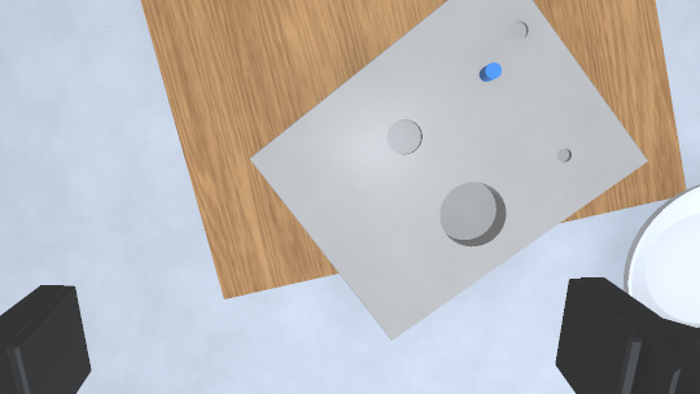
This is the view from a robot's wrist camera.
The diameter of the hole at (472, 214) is 43 mm.
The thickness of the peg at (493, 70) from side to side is 10 mm.
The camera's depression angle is 84 deg.
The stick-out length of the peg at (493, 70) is 16 mm.
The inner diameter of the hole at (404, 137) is 23 mm.
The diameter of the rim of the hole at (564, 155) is 9 mm.
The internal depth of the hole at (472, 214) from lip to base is 24 mm.
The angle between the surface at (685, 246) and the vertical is 90 deg.
